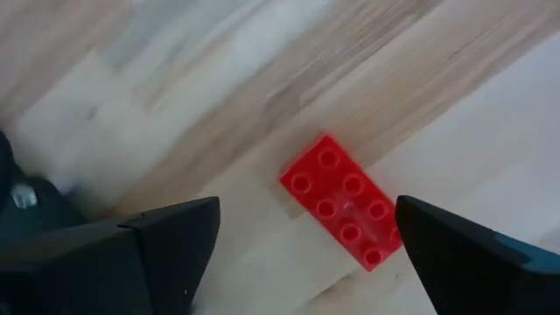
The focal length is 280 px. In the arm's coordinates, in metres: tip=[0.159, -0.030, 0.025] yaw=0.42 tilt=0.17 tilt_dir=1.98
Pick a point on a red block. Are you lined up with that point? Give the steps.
Red block: pixel (325, 179)
Spot straight below the gripper: (304, 192)
Error right in the image ≈ 0.010 m
Error up in the image ≈ 0.007 m
Image right, in the arm's axes = (cos(yaw), sin(yaw)) = (cos(0.42), sin(0.42)) = (0.913, 0.408)
Image up, in the arm's axes = (-sin(yaw), cos(yaw)) = (-0.408, 0.913)
Move = error right * image right + error up * image up = 0.010 * (0.913, 0.408) + 0.007 * (-0.408, 0.913) = (0.006, 0.010) m
New position = tip + move = (0.159, -0.030) + (0.006, 0.010) = (0.165, -0.020) m
Length of the move = sqrt(0.006^2 + 0.010^2) = 0.012 m
Lined up (within 0.02 m)? 0.012 < 0.02, so yes
